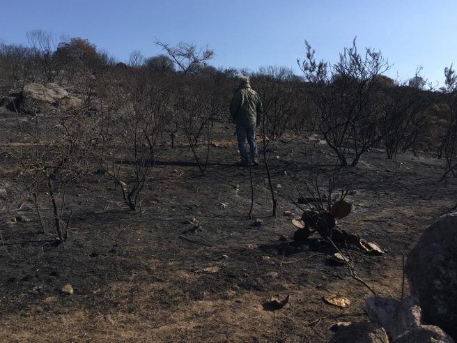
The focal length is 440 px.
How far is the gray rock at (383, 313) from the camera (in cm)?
214.3
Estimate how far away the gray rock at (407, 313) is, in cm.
202.1
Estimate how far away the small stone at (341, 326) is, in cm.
251.0
